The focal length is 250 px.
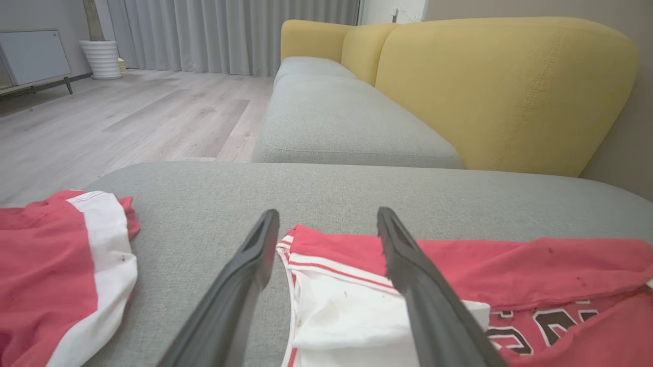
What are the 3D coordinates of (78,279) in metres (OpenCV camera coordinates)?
(-0.193, 0.066, 0.185)

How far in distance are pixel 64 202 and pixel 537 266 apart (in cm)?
51.7

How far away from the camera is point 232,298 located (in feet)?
0.22

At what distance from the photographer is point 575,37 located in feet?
1.62

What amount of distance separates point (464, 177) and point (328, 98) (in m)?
0.63

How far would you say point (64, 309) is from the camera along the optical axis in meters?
0.17

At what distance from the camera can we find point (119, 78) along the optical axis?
259.1 centimetres

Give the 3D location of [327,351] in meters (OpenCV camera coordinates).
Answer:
(0.001, 0.116, 0.182)

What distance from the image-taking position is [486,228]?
0.31 meters

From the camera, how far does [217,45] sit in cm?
318.5

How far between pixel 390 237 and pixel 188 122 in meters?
1.90

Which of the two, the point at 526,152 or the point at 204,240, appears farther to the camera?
the point at 526,152

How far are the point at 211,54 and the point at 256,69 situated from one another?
592 mm

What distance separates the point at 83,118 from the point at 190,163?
181.2cm

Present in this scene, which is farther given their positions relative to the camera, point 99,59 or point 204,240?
point 99,59

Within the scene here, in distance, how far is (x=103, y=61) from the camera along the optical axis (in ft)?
8.08

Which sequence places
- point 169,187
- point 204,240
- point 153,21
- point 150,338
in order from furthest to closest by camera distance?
point 153,21 > point 169,187 > point 204,240 > point 150,338

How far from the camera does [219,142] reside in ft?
4.63

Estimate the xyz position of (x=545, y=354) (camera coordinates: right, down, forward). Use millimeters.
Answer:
(161, 117, 174)

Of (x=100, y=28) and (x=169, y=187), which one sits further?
(x=100, y=28)

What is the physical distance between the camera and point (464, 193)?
384 millimetres

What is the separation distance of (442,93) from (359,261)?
2.686 ft

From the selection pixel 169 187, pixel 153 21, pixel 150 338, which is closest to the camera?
pixel 150 338
